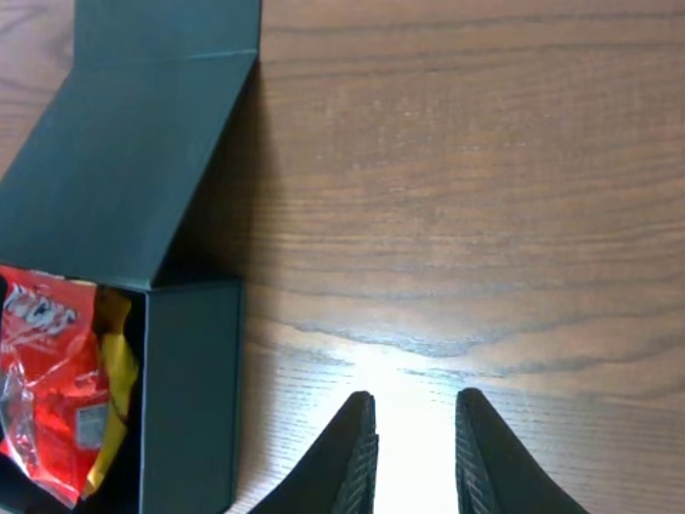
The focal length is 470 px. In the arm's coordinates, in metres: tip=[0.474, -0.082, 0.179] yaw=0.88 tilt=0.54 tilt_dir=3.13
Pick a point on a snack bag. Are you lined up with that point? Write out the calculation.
Snack bag: pixel (66, 369)
Where the gripper would land: (523, 310)
Error right in the picture ≈ -0.296 m
Error up in the picture ≈ -0.050 m
Picture right, in the arm's axes = (cos(yaw), sin(yaw)) = (cos(0.88), sin(0.88)) = (0.637, 0.771)
Picture up, in the arm's axes = (-sin(yaw), cos(yaw)) = (-0.771, 0.637)
Move = error right × picture right + error up × picture up = -0.296 × (0.637, 0.771) + (-0.050) × (-0.771, 0.637) = (-0.150, -0.260) m
Goal = tip + move = (0.474, -0.082) + (-0.150, -0.260) = (0.324, -0.342) m
Distance to move = √((-0.150)² + (-0.260)²) = 0.300 m
Lined up (within 0.02 m)? 0.300 ≥ 0.02, so no
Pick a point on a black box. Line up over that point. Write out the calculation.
Black box: pixel (79, 219)
Where the gripper would land: (523, 310)
Error right in the picture ≈ -0.288 m
Error up in the picture ≈ 0.053 m
Picture right, in the arm's axes = (cos(yaw), sin(yaw)) = (cos(0.88), sin(0.88)) = (0.637, 0.771)
Picture up, in the arm's axes = (-sin(yaw), cos(yaw)) = (-0.771, 0.637)
Move = error right × picture right + error up × picture up = -0.288 × (0.637, 0.771) + 0.053 × (-0.771, 0.637) = (-0.224, -0.188) m
Goal = tip + move = (0.474, -0.082) + (-0.224, -0.188) = (0.250, -0.270) m
Distance to move = √((-0.224)² + (-0.188)²) = 0.292 m
Lined up before moving (within 0.02 m)? 0.292 ≥ 0.02, so no
